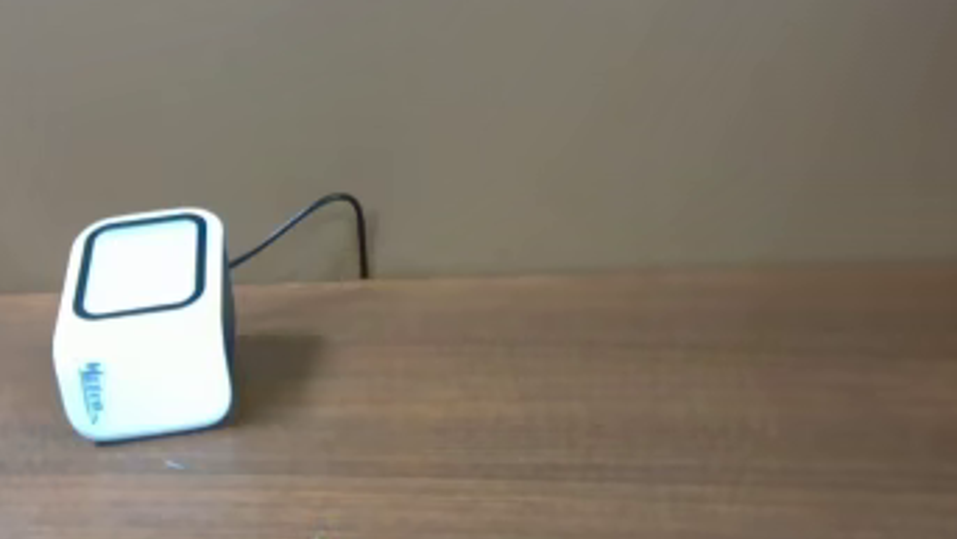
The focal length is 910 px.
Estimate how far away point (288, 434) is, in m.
0.48
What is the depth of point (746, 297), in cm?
56.6
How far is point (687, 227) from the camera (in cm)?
60.8
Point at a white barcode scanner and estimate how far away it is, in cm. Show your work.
Pixel: (146, 325)
Edge pixels: (57, 325), (232, 325)
Apparent span = 232 - 57 = 175 px
True span ≈ 9.3 cm
Depth = focal length × true span / apparent span = 910 × 9.3 / 175 = 48.4 cm
